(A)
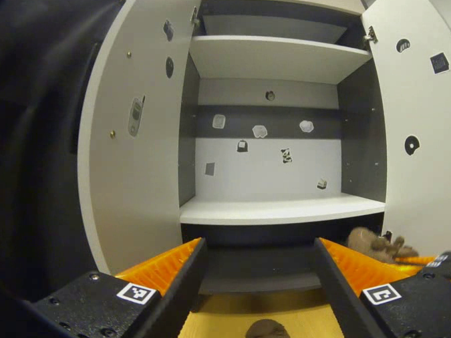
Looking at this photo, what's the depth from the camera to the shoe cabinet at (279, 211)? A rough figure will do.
47 centimetres
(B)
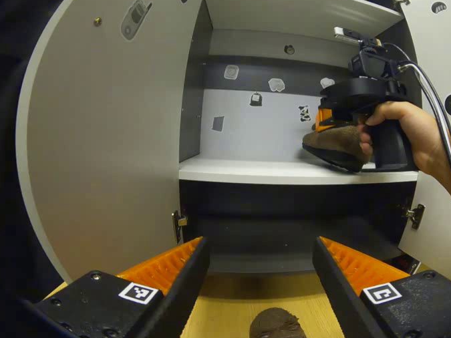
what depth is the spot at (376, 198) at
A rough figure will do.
47 centimetres
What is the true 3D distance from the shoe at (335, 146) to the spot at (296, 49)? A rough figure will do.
42 centimetres
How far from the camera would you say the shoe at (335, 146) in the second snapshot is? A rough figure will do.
35 centimetres
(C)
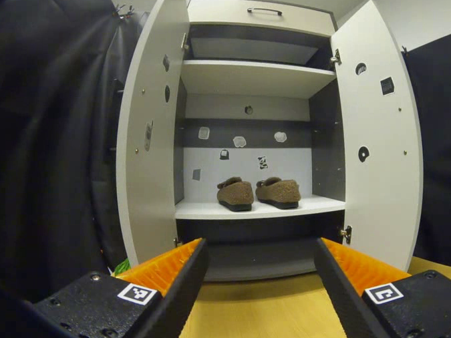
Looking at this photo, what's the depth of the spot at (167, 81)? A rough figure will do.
42 centimetres
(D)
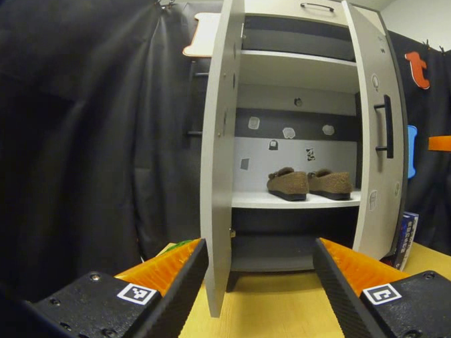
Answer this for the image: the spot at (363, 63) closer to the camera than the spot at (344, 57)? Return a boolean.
True
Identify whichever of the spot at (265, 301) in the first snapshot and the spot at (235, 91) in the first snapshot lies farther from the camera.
The spot at (235, 91) in the first snapshot
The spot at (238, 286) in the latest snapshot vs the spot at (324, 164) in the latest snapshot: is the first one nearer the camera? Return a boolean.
True
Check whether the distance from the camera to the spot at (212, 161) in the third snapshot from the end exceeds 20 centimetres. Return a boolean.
True
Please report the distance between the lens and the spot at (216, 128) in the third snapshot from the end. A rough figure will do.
61 centimetres
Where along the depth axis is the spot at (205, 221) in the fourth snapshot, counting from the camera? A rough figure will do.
27 centimetres
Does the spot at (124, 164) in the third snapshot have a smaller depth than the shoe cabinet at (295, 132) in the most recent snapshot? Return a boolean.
True
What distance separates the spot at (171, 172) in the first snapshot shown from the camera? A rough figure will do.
37 centimetres
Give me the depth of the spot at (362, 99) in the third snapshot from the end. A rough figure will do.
22 centimetres
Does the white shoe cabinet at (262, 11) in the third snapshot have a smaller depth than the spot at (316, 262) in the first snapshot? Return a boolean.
False
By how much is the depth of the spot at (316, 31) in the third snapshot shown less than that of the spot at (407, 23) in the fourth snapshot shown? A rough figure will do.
41 centimetres
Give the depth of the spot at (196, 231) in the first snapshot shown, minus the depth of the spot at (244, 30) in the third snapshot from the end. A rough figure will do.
14 centimetres
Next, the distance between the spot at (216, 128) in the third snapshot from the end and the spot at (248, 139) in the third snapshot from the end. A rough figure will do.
10 centimetres
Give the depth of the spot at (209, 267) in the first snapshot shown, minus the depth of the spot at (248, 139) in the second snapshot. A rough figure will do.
-10 centimetres
